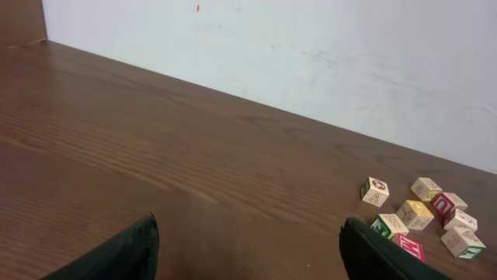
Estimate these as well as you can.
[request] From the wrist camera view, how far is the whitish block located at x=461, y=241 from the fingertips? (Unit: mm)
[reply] The fingertips are 392 millimeters from the whitish block located at x=461, y=241.
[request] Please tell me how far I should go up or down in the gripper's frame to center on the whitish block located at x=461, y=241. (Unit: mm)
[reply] In the end effector's frame, the vertical correction needed to align with the whitish block located at x=461, y=241 is 201 millimeters down.
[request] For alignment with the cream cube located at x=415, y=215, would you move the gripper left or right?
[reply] Right, that's it.
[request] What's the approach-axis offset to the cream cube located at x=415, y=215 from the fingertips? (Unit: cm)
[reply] I'd say 20.5 centimeters.
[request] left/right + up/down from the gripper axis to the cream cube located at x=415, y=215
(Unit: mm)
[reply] Aligning the claw with the cream cube located at x=415, y=215 in gripper coordinates takes 236 millimeters right and 181 millimeters down.
